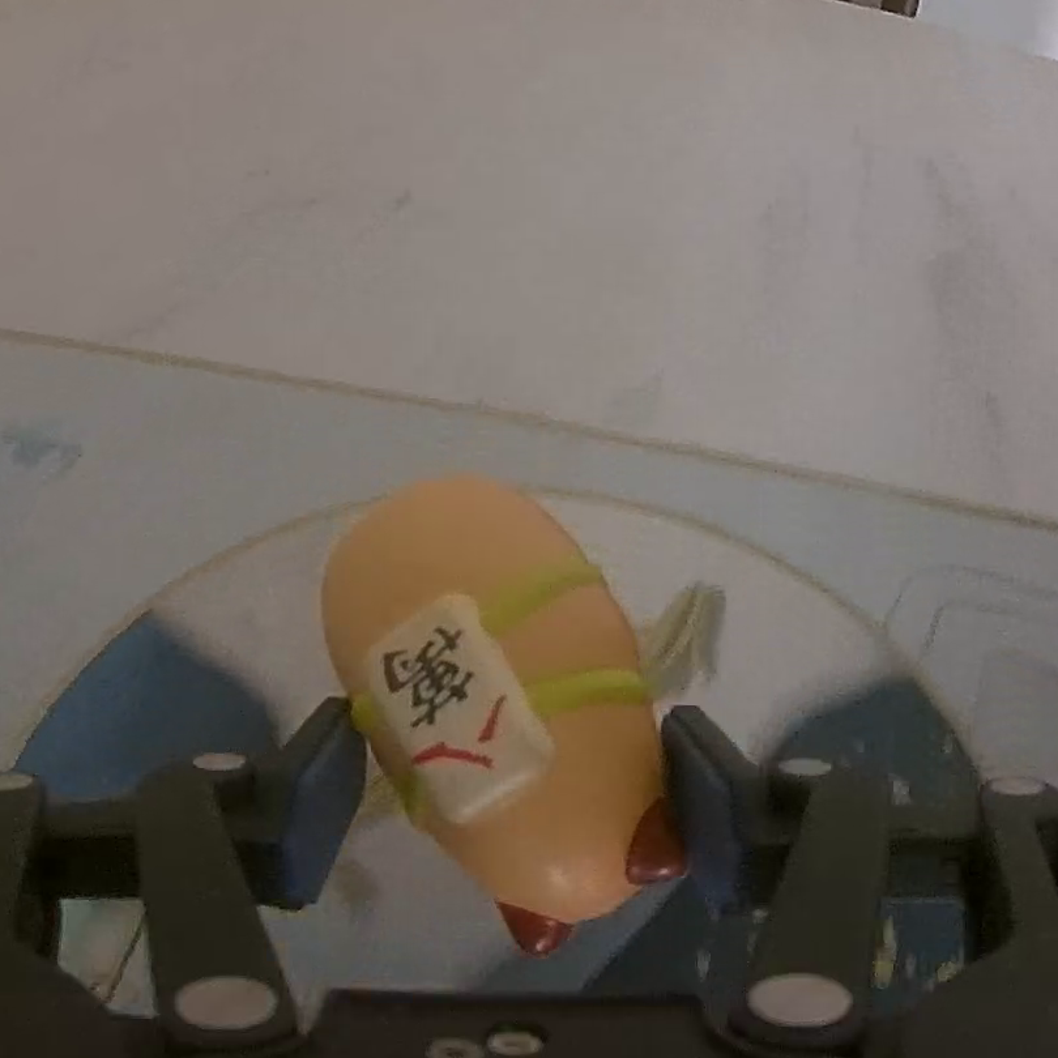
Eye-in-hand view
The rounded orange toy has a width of 4 cm.
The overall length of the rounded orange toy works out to 7 cm.
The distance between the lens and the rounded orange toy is 12 cm.
